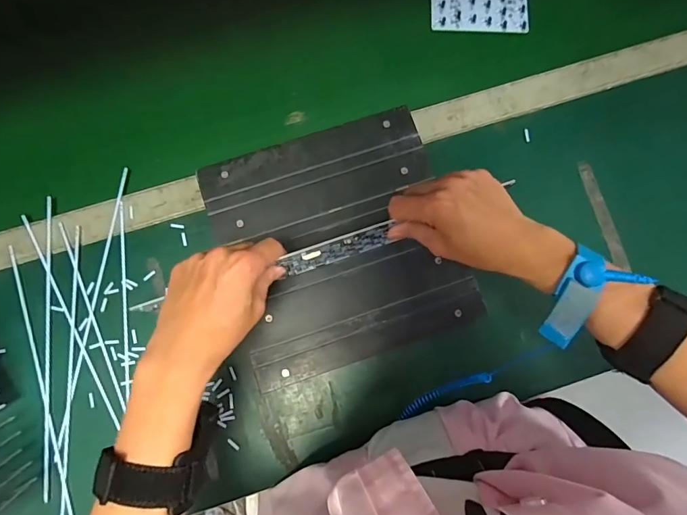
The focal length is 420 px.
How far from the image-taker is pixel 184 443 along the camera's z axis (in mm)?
253

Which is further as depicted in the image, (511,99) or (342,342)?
(511,99)

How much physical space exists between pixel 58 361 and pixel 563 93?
641mm

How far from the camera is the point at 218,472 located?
425 mm

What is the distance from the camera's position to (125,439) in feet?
0.813

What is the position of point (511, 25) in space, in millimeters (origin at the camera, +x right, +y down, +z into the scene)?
(209, -289, 516)

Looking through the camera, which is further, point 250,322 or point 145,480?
point 250,322

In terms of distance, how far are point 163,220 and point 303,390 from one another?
0.242m

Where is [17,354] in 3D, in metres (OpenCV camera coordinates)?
(-0.342, 0.102, 0.433)

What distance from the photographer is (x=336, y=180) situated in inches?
17.93

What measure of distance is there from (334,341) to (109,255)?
26.3cm

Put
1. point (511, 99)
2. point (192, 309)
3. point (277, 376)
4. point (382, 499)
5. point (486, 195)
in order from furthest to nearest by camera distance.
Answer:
1. point (511, 99)
2. point (277, 376)
3. point (486, 195)
4. point (192, 309)
5. point (382, 499)

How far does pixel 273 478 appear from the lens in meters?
0.426

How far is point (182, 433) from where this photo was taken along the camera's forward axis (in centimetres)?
25.1

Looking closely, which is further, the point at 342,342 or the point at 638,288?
the point at 342,342

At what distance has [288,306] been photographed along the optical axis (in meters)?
0.431

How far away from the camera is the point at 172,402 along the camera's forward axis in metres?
0.247

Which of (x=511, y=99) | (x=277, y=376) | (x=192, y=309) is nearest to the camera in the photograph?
(x=192, y=309)

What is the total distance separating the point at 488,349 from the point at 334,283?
0.176 metres

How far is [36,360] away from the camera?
430mm

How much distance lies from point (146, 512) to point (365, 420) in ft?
0.823

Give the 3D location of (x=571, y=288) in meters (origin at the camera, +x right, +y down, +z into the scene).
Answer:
(0.145, 0.019, 0.269)

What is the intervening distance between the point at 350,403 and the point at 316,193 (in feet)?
0.738
